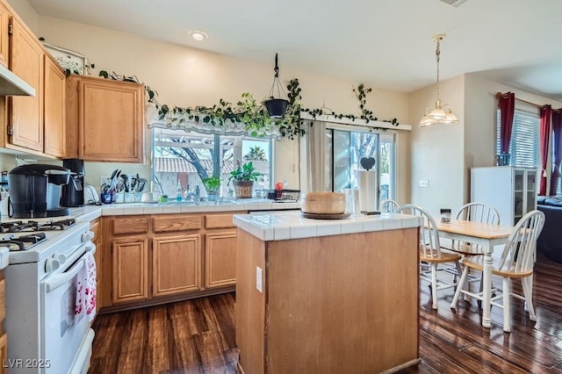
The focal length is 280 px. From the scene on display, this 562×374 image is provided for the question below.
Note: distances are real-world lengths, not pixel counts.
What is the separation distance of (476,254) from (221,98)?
3310mm

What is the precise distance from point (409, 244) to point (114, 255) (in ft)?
7.73

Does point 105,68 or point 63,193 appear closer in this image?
point 63,193

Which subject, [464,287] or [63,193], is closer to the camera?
[63,193]

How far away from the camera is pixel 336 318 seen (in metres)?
1.53

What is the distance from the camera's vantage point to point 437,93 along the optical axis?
4453mm

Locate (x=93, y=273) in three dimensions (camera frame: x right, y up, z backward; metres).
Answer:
(-1.14, -0.53, -1.73)

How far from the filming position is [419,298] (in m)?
1.81

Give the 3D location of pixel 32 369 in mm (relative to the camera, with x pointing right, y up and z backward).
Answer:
(-979, -716, -1119)

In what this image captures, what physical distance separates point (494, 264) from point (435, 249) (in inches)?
62.4

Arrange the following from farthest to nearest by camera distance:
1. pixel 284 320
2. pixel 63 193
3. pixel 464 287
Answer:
1. pixel 464 287
2. pixel 63 193
3. pixel 284 320

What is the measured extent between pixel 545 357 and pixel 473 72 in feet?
12.3

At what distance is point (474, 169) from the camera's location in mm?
4211

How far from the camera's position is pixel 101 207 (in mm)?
2451

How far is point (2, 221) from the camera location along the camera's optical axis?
1.71m

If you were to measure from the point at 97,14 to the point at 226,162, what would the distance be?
1.96m

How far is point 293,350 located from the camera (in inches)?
56.0

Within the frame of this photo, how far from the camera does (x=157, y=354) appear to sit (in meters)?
1.94

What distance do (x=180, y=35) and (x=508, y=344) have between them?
4037 mm

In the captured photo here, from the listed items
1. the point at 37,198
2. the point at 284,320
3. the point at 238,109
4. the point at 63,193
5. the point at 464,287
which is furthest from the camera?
the point at 238,109

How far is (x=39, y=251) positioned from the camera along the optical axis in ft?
3.73

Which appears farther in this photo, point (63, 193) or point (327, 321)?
point (63, 193)

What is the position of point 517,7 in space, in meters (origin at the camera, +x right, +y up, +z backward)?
(2.16, 1.64, -2.60)
